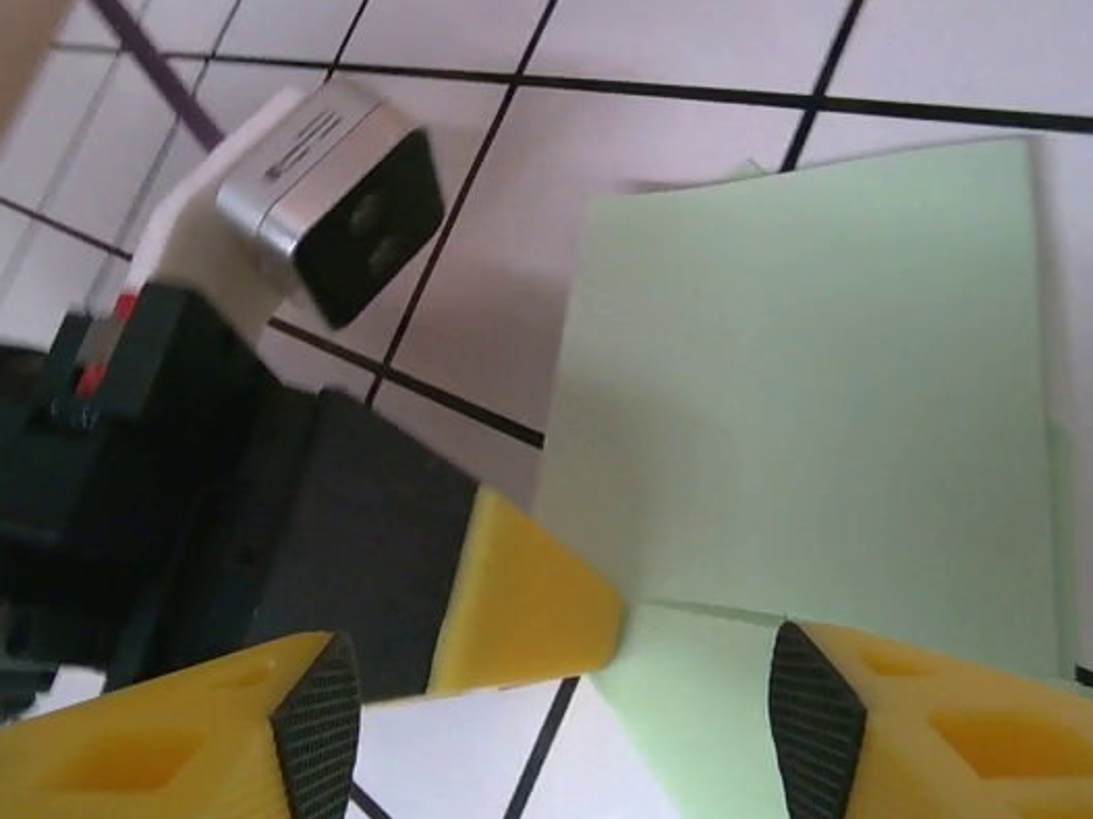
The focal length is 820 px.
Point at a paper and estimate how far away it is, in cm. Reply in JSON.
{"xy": [799, 421], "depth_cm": 17.3}
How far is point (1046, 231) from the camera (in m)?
0.158
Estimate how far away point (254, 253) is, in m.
0.166
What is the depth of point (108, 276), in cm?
36.8
